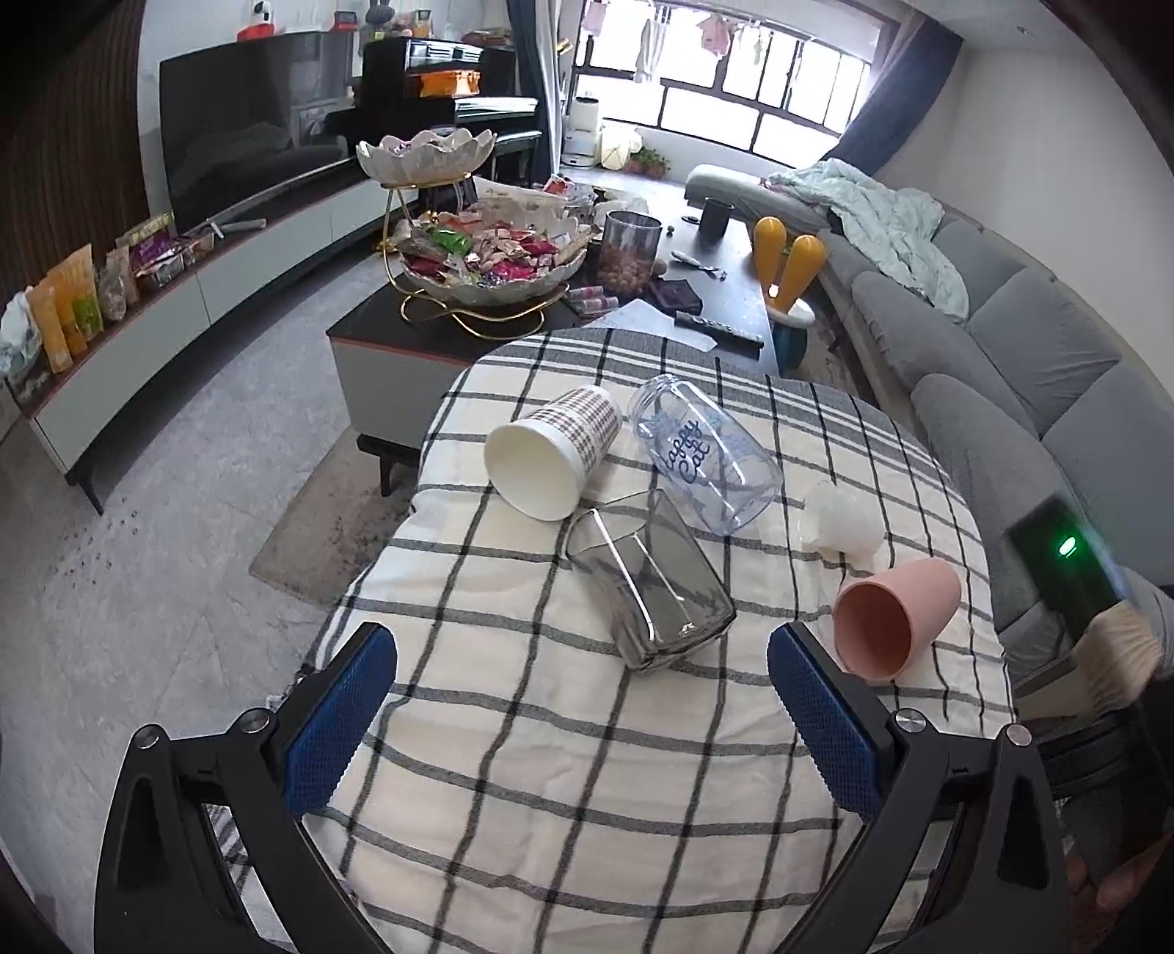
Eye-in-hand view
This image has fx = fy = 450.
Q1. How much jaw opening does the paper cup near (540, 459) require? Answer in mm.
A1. 60 millimeters

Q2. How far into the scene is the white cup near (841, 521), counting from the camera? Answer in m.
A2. 0.301 meters

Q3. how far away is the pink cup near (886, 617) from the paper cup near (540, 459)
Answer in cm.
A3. 27.6 centimeters

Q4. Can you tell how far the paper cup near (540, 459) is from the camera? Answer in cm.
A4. 27.9 centimeters

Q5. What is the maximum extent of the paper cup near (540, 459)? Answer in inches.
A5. 3.8 inches

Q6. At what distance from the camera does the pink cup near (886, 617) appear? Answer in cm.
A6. 27.0 centimeters

